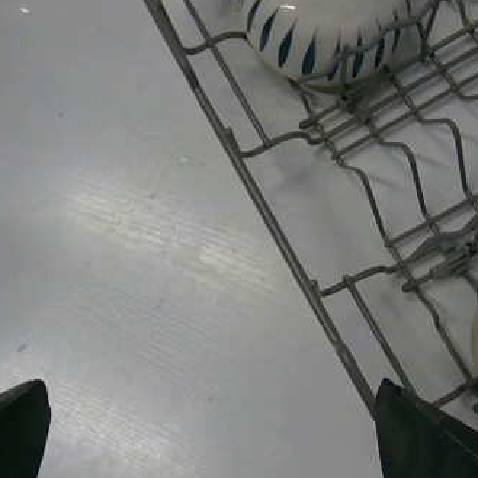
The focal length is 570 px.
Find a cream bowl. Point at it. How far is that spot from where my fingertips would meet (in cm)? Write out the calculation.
Where the fingertips would meet: at (208, 396), depth ≈ 14.9 cm
Cream bowl: at (300, 22), depth ≈ 33.6 cm
Forward = object depth − fingertip depth = 33.6 − 14.9 = 18.7 cm
Right of the fingertips ≈ 4.7 cm
Down from the fingertips ≈ -19.7 cm
Total distance = √(forward² + right² + down²) = √(18.7² + 4.7² + (-19.7)²) = 27.6 cm
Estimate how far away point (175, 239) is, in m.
0.400
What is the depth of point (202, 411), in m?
0.380
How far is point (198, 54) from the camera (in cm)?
41.6
